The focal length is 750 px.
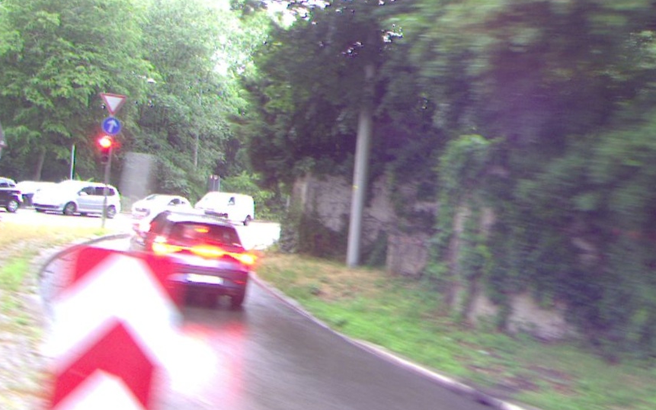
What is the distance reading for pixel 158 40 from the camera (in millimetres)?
70026

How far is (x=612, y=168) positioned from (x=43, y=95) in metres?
55.3

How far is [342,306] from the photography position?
1462 centimetres

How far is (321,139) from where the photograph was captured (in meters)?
25.3

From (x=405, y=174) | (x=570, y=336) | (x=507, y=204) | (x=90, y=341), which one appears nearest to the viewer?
(x=90, y=341)

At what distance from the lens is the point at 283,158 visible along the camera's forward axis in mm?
25561

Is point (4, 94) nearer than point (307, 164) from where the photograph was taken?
No

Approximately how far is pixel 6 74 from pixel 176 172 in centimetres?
1369

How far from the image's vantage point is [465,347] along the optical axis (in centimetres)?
1078

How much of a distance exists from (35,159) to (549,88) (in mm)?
58024

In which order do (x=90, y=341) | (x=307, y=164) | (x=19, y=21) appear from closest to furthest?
(x=90, y=341) < (x=307, y=164) < (x=19, y=21)

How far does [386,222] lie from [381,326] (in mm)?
10649

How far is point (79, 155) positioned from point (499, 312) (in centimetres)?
5358

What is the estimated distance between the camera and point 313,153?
25434 mm

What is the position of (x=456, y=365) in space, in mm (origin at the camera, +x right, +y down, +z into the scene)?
(1675, 2025, 9687)

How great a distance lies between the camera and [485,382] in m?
8.75

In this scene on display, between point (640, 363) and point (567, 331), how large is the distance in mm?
2580

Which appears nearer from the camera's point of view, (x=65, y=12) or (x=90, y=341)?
(x=90, y=341)

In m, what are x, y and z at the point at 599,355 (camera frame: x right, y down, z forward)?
(3.62, 1.95, 9.58)

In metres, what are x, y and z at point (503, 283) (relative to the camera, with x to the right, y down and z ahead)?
(2.86, 1.24, 12.05)

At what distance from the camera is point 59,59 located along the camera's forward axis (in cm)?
5721

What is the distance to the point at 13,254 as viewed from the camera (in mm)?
16024

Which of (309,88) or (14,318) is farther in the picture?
(309,88)
